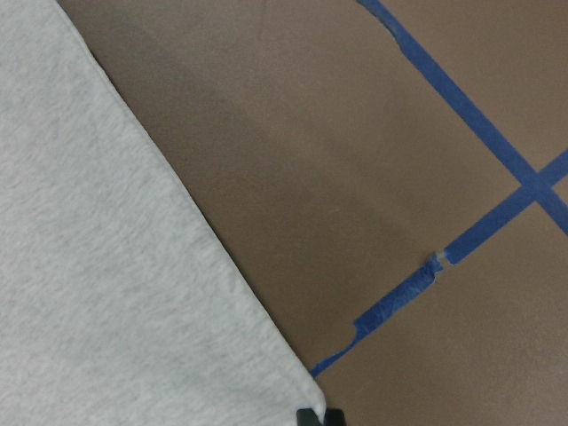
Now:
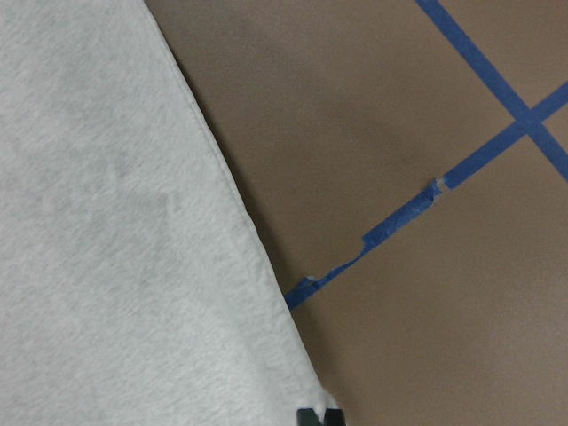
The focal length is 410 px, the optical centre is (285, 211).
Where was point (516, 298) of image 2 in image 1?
[536, 392]
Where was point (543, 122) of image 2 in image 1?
[553, 187]
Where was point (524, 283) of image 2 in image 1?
[543, 374]
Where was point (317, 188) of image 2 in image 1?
[299, 264]
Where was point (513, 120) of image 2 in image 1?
[519, 185]
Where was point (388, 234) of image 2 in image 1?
[384, 318]
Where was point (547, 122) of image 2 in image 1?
[557, 186]
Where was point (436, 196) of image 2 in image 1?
[437, 273]
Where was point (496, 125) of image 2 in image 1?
[501, 191]
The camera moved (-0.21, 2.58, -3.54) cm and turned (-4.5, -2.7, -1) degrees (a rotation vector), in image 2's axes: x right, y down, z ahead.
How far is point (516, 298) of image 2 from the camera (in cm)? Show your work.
In image 1: (536, 392)
Lens distortion: small
Without the rotation = (536, 392) rotated by (4.5, 2.7, 1) degrees = (552, 364)
Disparity in y = 364 − 298 = 66 px
Pixels from centre = 364 − 211 = 153 px
Depth = (focal length × move down − pixels from centre × move ahead) / disparity = (410 × 2.58 − 153 × (-3.54)) / 66 = (1057.8 − (-541.62)) / 66 = 1599.42 / 66 = 24.2 cm
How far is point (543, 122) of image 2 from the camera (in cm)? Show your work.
In image 1: (553, 187)
Lens distortion: small
Without the rotation = (553, 187) rotated by (4.5, 2.7, 1) degrees = (584, 158)
Disparity in x = 584 − 543 = 41 px
Pixels from centre = 584 − 285 = 299 px
Depth = (focal length × move right − pixels from centre × move ahead) / disparity = (410 × (-0.21) − 299 × (-3.54)) / 41 = (-86.1 − (-1058.46)) / 41 = 972.36 / 41 = 23.7 cm
